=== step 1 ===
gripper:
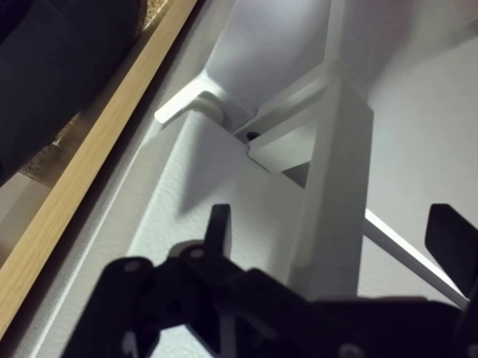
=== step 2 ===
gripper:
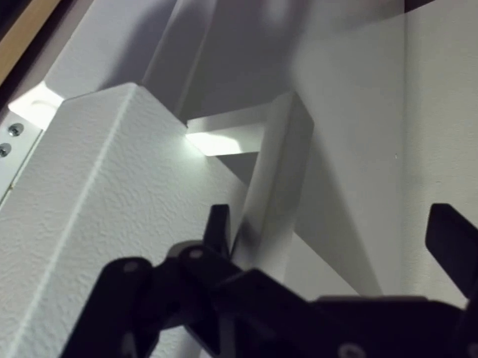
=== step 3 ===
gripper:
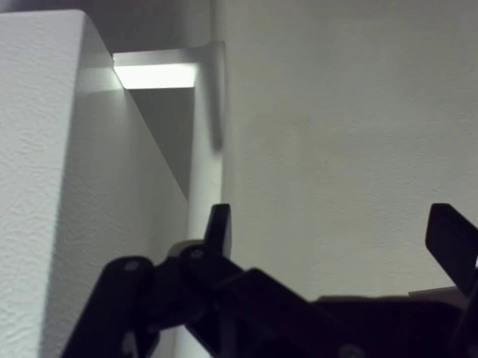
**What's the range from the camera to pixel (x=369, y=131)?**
Pixel (x=369, y=131) sits about 91.0 centimetres away.

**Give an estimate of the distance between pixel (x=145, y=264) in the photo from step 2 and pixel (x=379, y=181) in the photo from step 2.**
My estimate is 75.6 centimetres.

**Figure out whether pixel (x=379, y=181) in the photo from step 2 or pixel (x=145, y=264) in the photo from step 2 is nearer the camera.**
Pixel (x=145, y=264) in the photo from step 2 sits closer.

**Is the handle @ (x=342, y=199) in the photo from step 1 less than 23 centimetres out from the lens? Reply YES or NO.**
YES

